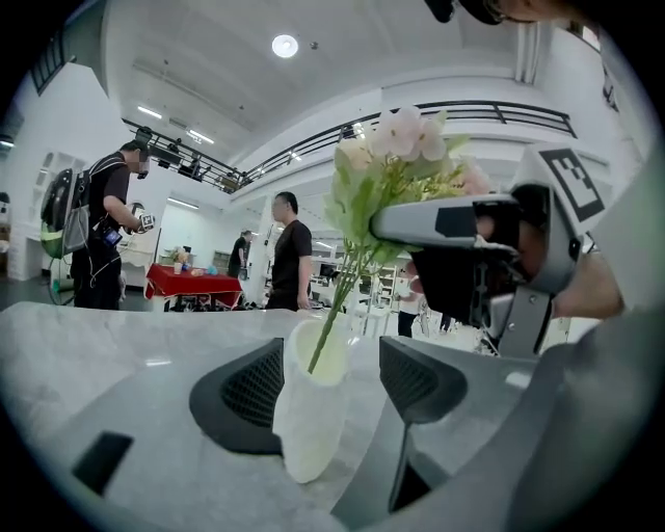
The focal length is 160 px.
[request] How far does the point at (291, 140) lie from the point of view of this shot? A rough figure will do. Tell me briefly.
[reply] 4.2m.
[request] What's the distance to the point at (289, 185) from the camera position? A rough figure will do. Tell me briefly.
[reply] 2.6m.
[request] Figure out whether the point at (196, 189) or the point at (343, 127) is nearer the camera. Answer in a sentence.
[reply] It looks like the point at (343, 127) is nearer.
